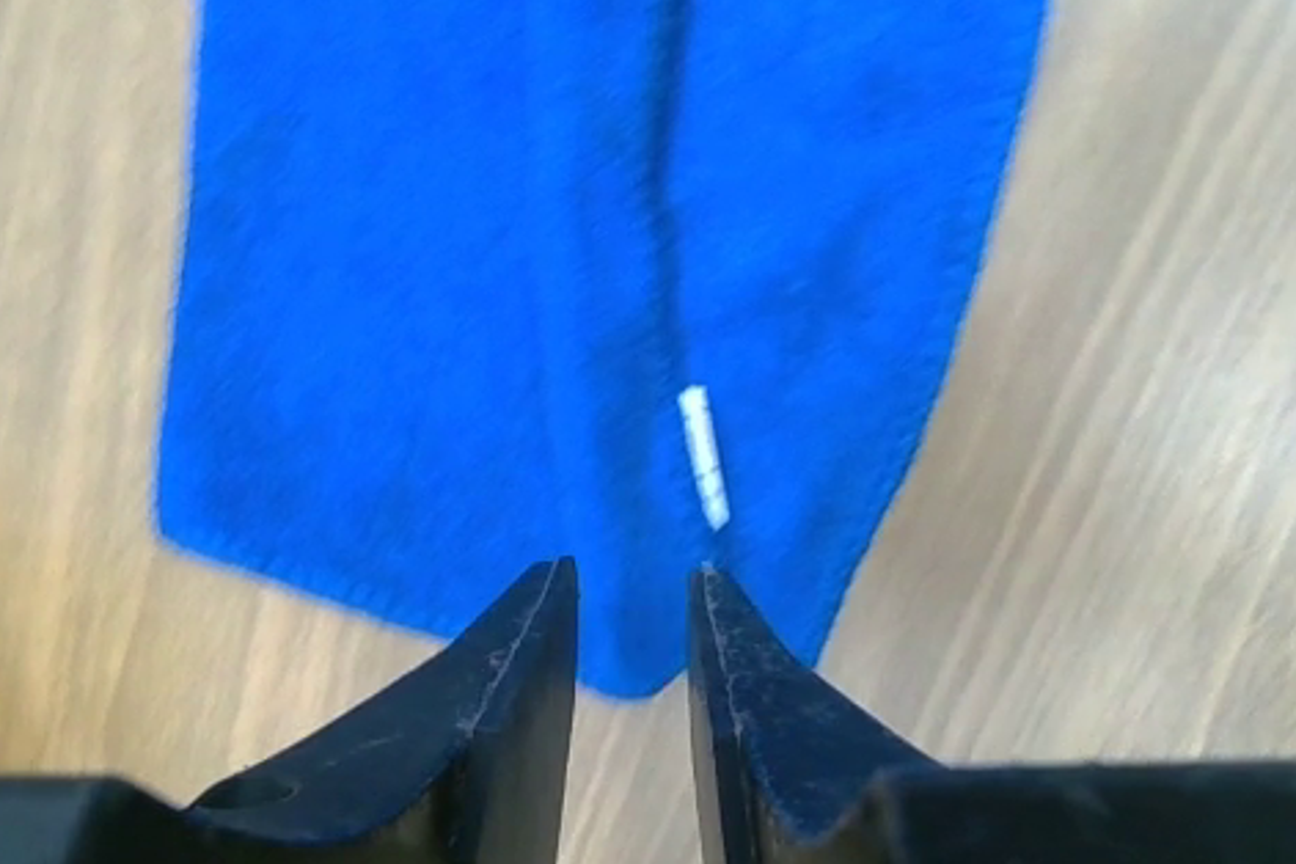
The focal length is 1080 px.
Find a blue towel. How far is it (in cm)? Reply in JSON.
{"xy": [612, 105], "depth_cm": 18.2}
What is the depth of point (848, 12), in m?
0.170
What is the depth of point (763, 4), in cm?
17.3
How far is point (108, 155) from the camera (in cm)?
21.5
